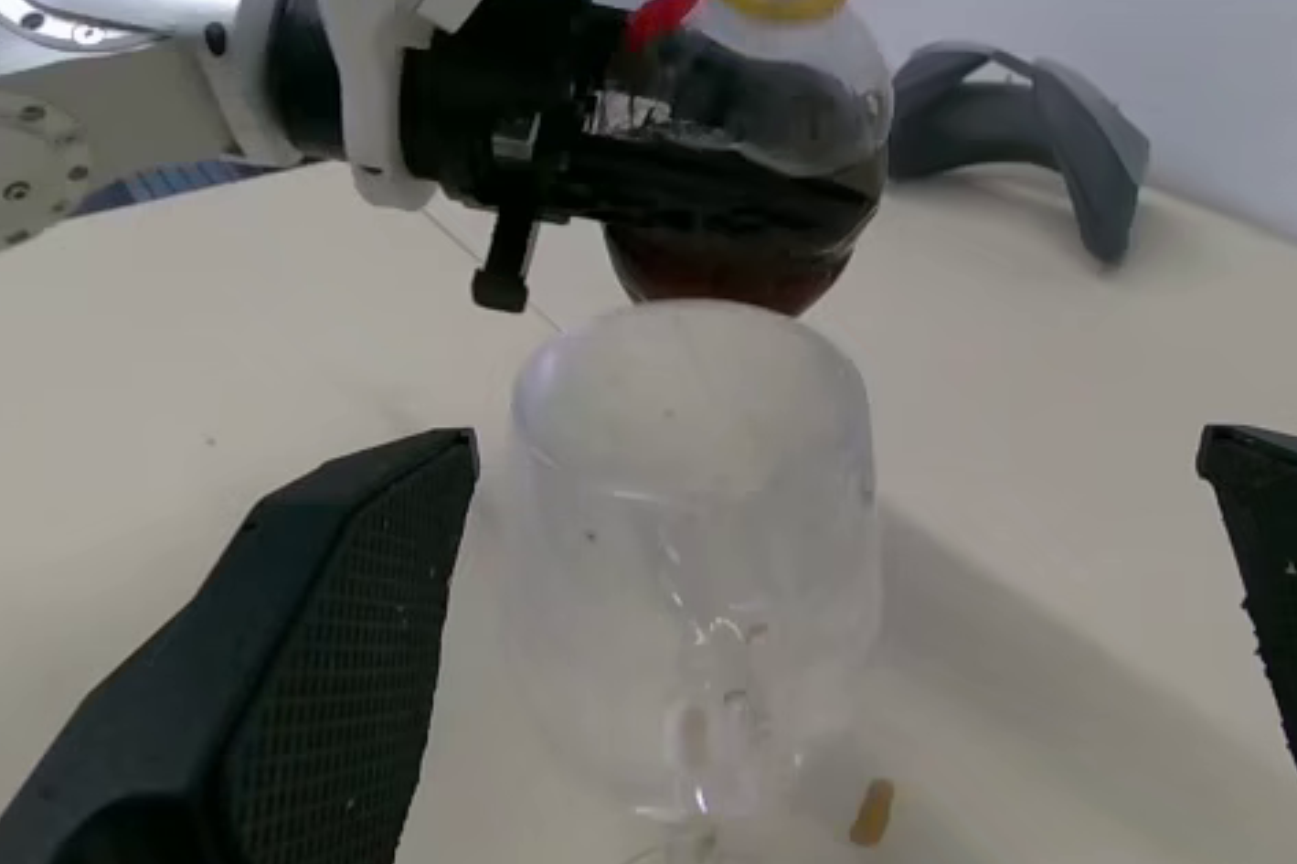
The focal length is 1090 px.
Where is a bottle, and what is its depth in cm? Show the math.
Pixel: (766, 69)
Edges: (624, 69), (888, 94)
Apparent size = √((888 − 624)² + (94 − 69)²) = 265 px
Actual size ≈ 6.1 cm
Distance = focal length × actual size ÷ apparent size = 1090 × 6.1 ÷ 265 = 25.1 cm
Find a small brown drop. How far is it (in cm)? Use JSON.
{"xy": [876, 805], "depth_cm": 34.9}
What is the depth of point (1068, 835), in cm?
34.1
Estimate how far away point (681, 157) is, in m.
0.245
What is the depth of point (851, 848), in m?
0.335
